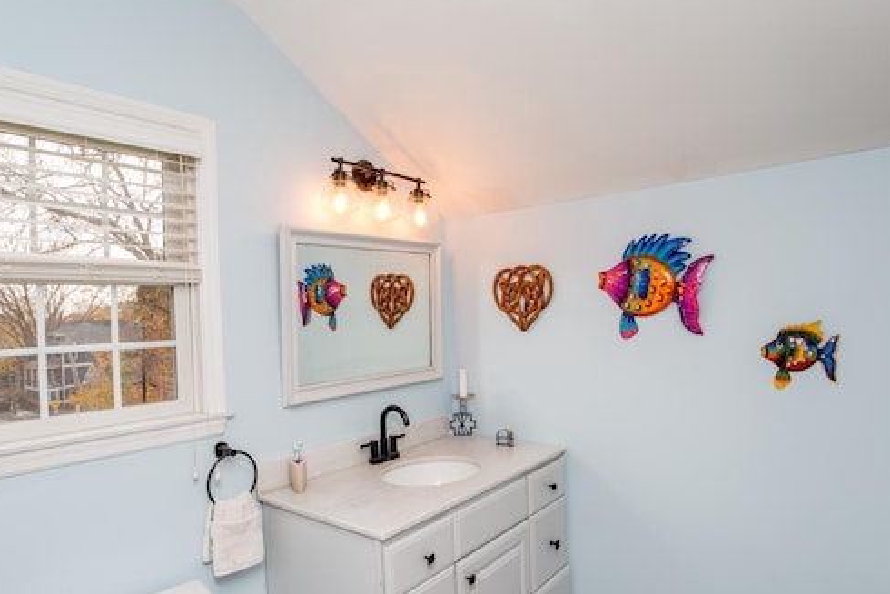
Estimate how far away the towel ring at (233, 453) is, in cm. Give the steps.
Edges: (215, 443), (215, 503)
Real size: about 18.7 cm
Size in the image = 503 - 443 = 60 px
Focal length: about 580 px
Distance = focal length * real size / size in the image = 580 * 18.7 / 60 = 180.8 cm
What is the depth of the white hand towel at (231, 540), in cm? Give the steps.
Edges: (235, 496), (235, 574)
Real size: about 23.9 cm
Size in the image = 574 - 496 = 78 px
Distance = focal length * real size / size in the image = 580 * 23.9 / 78 = 177.7 cm
